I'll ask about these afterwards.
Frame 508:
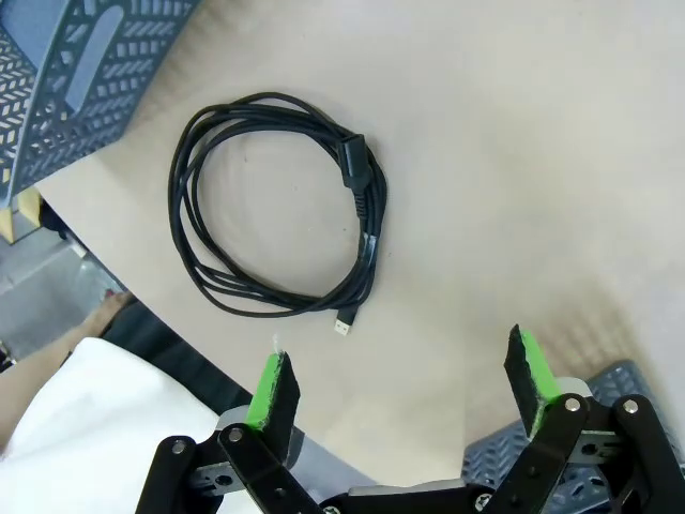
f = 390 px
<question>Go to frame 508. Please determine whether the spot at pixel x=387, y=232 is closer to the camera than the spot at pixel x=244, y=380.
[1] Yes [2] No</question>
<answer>[1]</answer>
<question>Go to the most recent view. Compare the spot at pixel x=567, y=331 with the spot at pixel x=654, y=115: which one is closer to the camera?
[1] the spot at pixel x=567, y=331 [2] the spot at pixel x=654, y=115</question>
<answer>[2]</answer>
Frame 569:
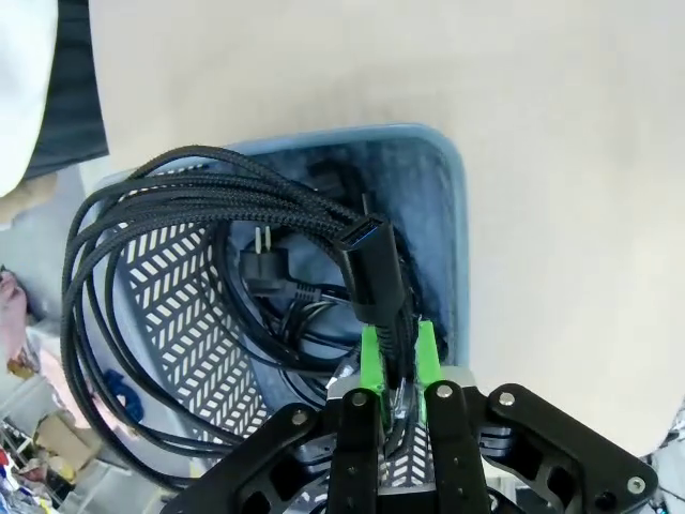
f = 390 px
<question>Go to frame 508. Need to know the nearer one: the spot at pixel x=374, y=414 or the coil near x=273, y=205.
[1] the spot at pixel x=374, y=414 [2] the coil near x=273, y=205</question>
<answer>[2]</answer>
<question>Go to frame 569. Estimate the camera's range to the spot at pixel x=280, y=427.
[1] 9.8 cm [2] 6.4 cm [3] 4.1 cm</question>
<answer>[1]</answer>
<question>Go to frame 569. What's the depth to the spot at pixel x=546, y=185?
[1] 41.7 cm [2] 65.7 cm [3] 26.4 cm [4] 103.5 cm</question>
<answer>[3]</answer>
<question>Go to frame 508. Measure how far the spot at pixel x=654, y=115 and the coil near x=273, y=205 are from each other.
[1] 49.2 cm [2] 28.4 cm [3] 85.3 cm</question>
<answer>[2]</answer>
